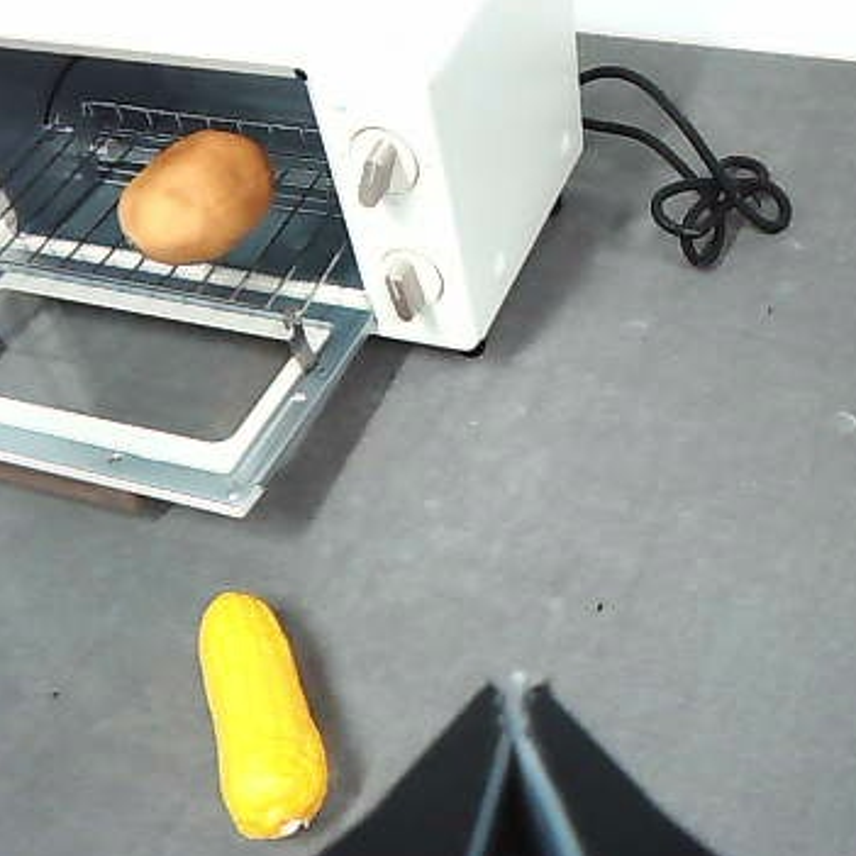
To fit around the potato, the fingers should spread 6.1 cm.
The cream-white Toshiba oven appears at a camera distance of 52.6 cm.
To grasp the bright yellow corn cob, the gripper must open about 4.4 cm.
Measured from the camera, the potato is 58.6 cm away.
